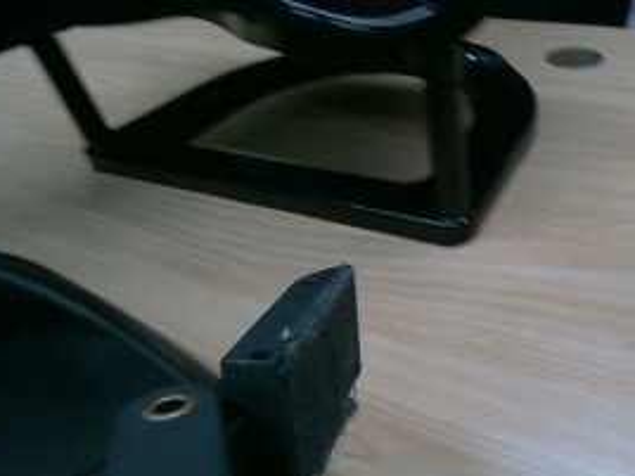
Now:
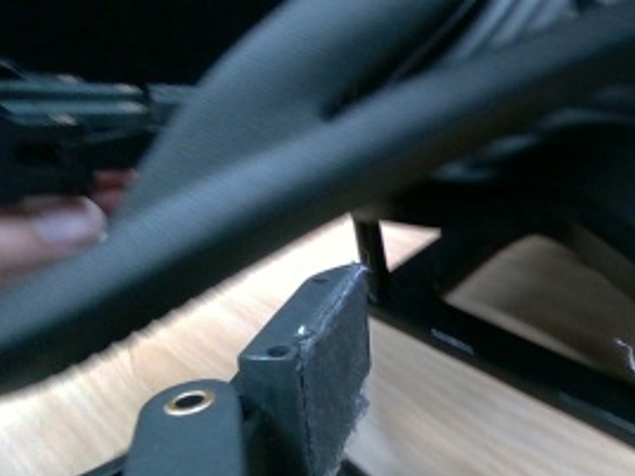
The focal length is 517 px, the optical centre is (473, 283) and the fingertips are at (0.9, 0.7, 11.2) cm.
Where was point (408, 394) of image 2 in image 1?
[128, 221]
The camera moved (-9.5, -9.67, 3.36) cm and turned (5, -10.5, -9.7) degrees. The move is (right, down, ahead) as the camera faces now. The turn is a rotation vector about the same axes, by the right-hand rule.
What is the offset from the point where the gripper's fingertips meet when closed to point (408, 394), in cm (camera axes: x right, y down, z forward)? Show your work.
Same point in image 1: (128, 221)
Lens distortion: small
Without the rotation = (128, 221) rotated by (-5, 10.5, 9.7) degrees = (263, 226)
Disparity in y = 226 - 394 = -168 px
Pixels from centre = 226 - 283 = -57 px
Depth = (focal length * move down - pixels from centre * move ahead) / disparity = (517 * (-9.67) - (-57) * 3.36) / (-168) = (-4999.39 - (-191.52)) / (-168) = -4807.87 / (-168) = 28.6 cm
Right of the camera = (x - centre x) * depth / focal length = (408 - 473) * 28.6 / 517 = -3.6 cm
Down from the camera = (y - centre y) * depth / focal length = (394 - 283) * 28.6 / 517 = 6.1 cm
Offset = (right, down, depth) - fingertips = (-3.6, 6.1, 28.6) - (0.9, 0.7, 11.2) = (-4.5, 5.4, 17.4) cm
Is that point where the fingertips would close? no
